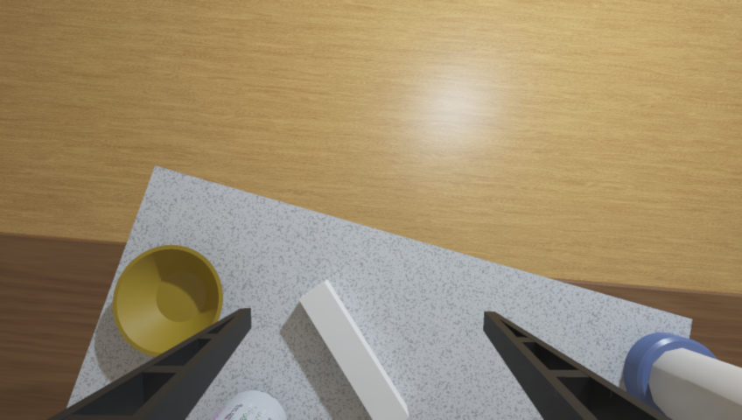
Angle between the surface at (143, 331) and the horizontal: 43 deg
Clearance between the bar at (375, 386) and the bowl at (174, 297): 74 mm
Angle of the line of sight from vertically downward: 6 deg
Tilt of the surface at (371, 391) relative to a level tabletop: 0 deg
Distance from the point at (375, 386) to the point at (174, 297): 228 mm
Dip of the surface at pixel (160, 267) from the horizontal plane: 42 deg
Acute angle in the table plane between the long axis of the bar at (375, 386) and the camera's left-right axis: 57 deg
